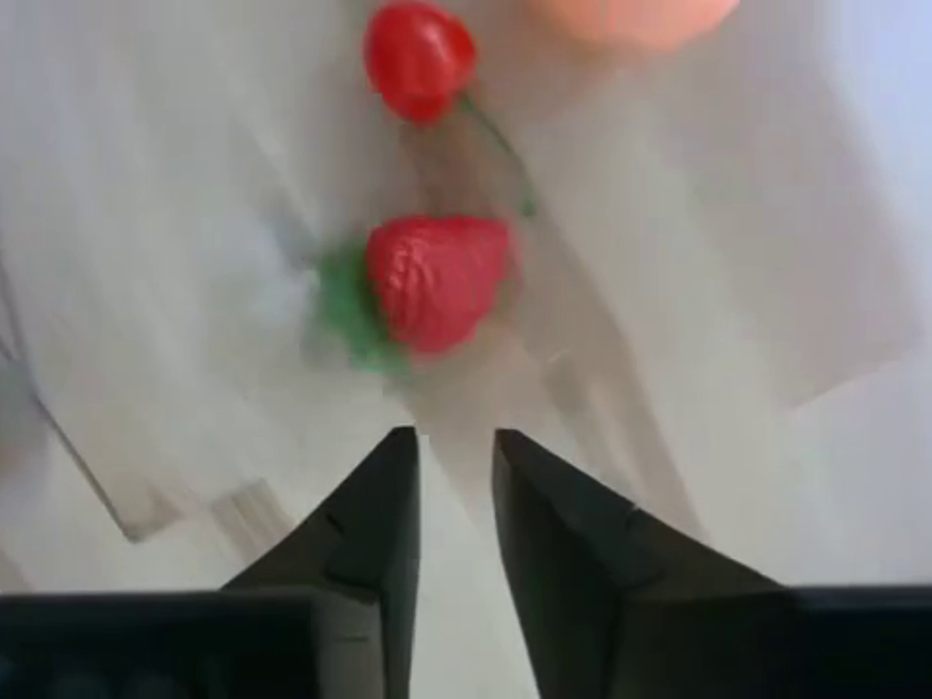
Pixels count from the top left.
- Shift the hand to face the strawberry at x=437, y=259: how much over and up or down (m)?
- 0.005 metres left, 0.024 metres up
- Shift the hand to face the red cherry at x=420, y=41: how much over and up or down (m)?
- 0.009 metres left, 0.070 metres up
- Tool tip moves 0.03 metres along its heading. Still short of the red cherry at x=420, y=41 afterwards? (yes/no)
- yes
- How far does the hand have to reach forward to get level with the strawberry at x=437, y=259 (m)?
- 0.045 metres
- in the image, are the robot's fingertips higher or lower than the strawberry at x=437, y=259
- lower
